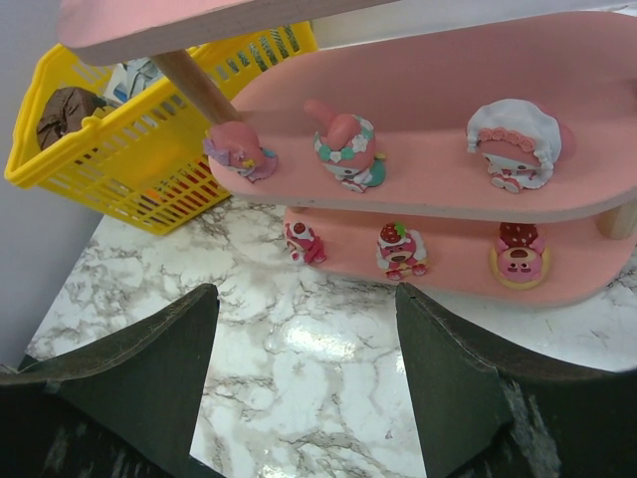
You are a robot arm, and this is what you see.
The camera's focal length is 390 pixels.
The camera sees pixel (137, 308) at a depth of 0.64m.
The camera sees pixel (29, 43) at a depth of 0.69m.
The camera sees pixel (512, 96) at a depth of 0.28m.
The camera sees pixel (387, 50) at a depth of 0.36m.
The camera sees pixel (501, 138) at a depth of 0.21m.
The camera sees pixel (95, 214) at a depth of 0.83m.
